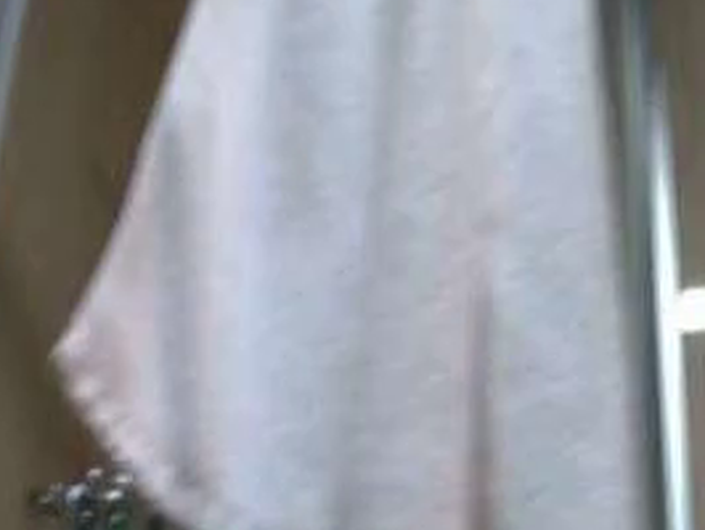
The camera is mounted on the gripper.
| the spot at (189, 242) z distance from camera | 0.496 m |
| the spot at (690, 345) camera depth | 1.228 m |
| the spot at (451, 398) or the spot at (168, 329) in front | the spot at (451, 398) |
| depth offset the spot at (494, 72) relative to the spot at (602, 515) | 0.106 m |
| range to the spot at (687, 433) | 1.170 m |
